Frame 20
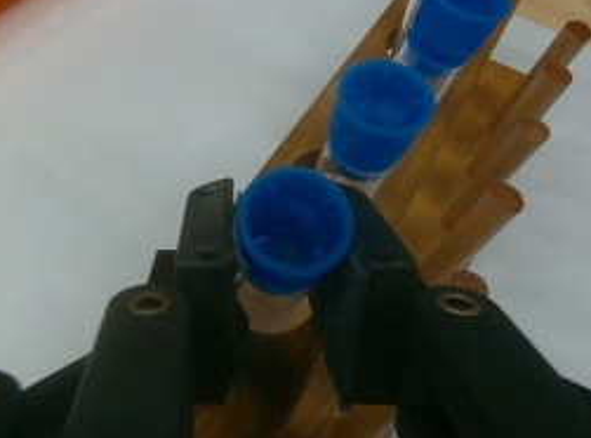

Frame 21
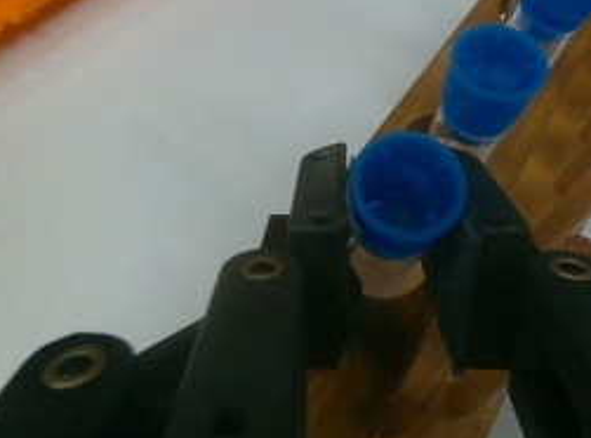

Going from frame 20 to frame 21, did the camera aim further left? yes
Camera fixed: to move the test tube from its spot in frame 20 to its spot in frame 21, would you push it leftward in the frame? no
